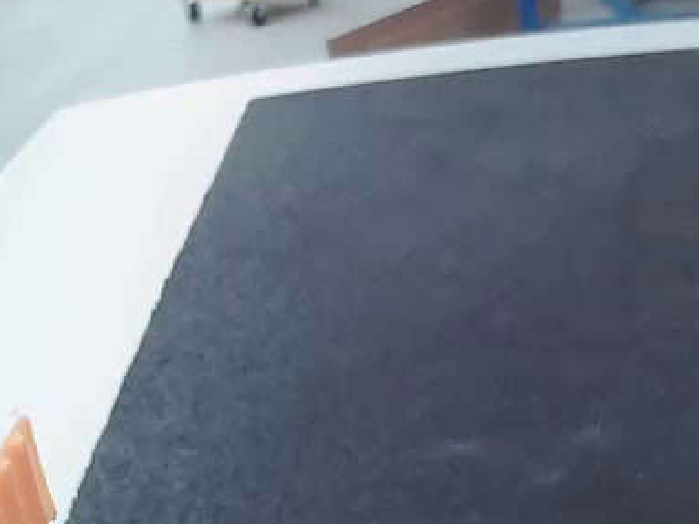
Which one is less deep in the scene, the point at column 125, row 88 or the point at column 61, row 4?

the point at column 125, row 88

Which lies at a shorter distance from the camera: the point at column 146, row 272 or the point at column 475, row 470?

the point at column 475, row 470

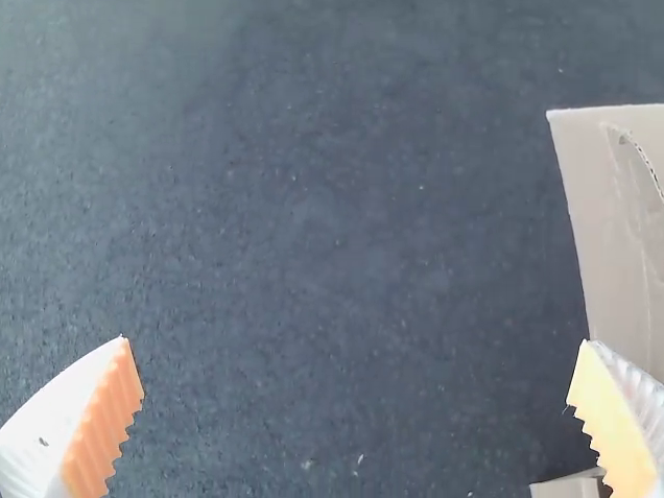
Which one is less deep in the scene, the point at column 538, row 398 or the point at column 278, row 17?

the point at column 538, row 398

Which lies at a shorter distance from the camera: the point at column 292, row 290 or the point at column 324, row 469?

the point at column 324, row 469

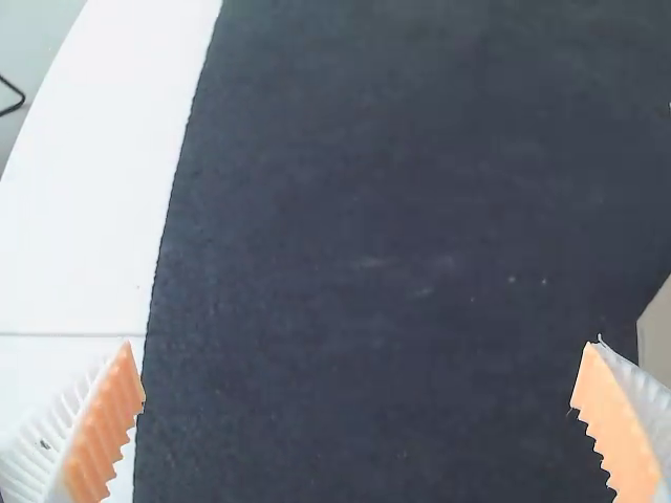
Which one is less deep in the scene, the point at column 523, row 325 or the point at column 96, row 188?

the point at column 523, row 325

Which lies at a shorter distance from the camera: the point at column 434, row 355 or the point at column 77, row 77?

the point at column 434, row 355

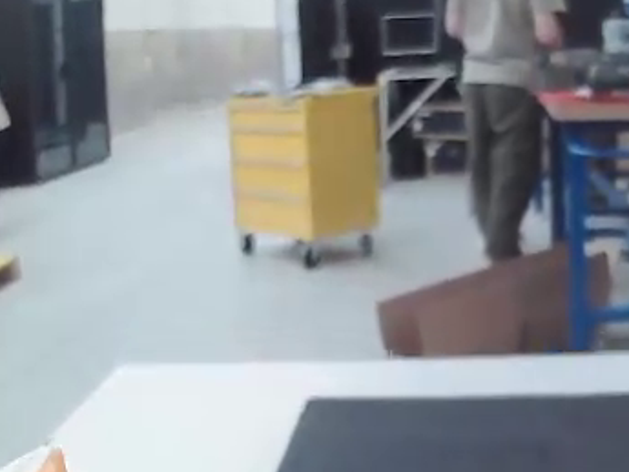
Which one is less deep in the scene, the point at column 378, row 245 or the point at column 97, row 22?

the point at column 378, row 245

Which lies at a shorter distance from the camera: the point at column 181, row 252 or the point at column 73, row 212?

the point at column 181, row 252

